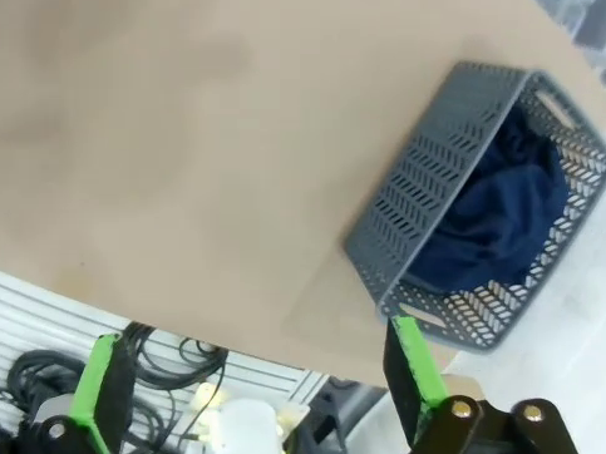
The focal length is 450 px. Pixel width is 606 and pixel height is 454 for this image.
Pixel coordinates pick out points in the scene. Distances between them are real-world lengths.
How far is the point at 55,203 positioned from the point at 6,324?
1.114ft

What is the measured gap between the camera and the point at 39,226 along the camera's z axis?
1.442 feet

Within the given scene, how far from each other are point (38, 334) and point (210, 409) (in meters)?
0.34

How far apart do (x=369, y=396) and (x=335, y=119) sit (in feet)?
5.92

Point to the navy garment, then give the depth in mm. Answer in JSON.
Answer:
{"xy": [499, 223], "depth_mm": 448}

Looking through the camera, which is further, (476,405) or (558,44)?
(558,44)

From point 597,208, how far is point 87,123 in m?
1.78

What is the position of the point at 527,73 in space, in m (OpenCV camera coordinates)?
(0.214, -0.144, 0.382)

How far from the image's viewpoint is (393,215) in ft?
1.60

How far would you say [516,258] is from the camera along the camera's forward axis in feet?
1.60

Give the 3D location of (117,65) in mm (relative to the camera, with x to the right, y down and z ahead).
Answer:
(-176, -154, 394)

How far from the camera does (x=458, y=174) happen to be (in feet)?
1.37

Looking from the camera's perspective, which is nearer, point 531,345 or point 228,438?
point 228,438

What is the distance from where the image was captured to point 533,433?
0.09 m

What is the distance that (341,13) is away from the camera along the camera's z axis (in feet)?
1.42

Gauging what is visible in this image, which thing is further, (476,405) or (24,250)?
(24,250)

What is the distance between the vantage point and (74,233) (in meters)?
0.46

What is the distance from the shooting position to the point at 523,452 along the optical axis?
0.09 metres
